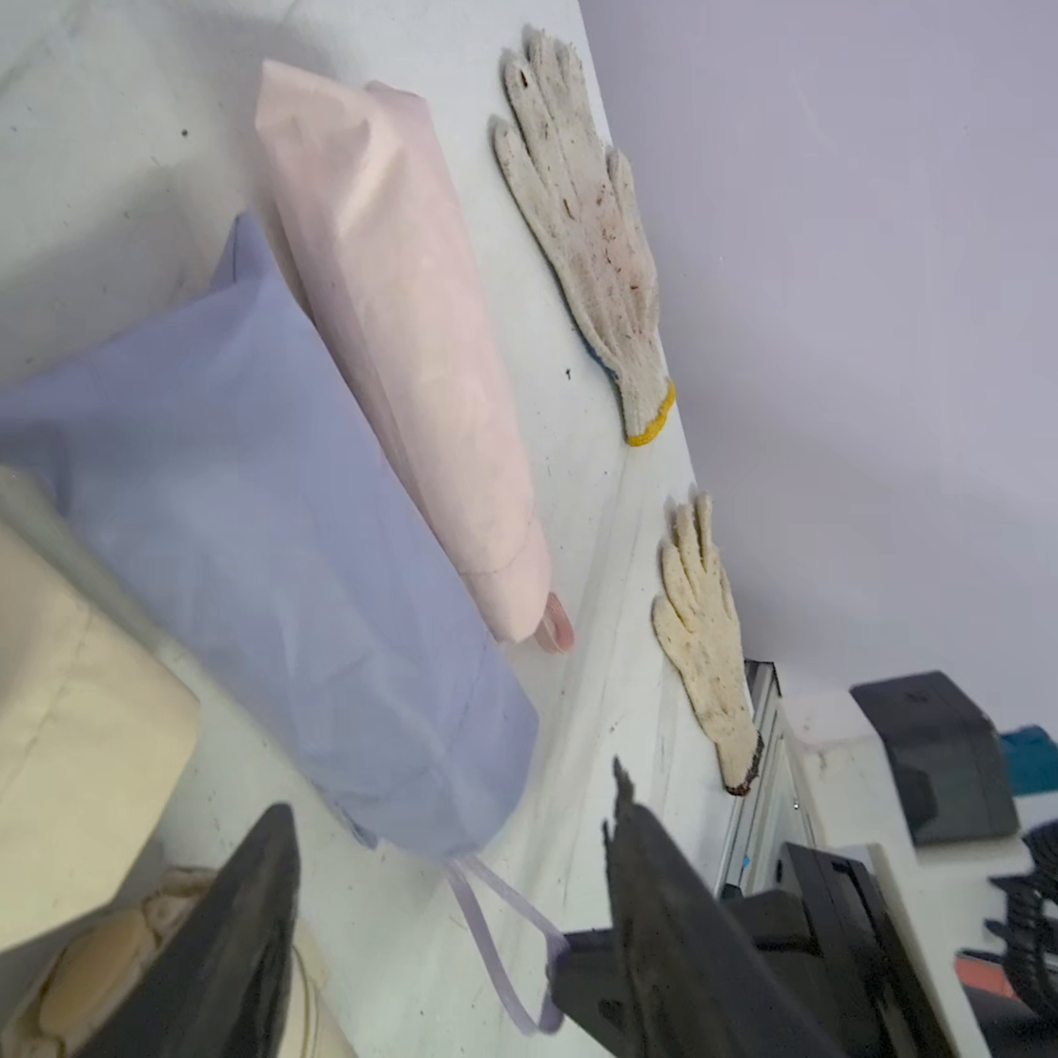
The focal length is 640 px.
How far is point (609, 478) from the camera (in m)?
0.383
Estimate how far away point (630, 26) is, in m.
0.446
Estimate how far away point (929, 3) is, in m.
0.374
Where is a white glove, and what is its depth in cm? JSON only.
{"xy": [568, 178], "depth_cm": 35.7}
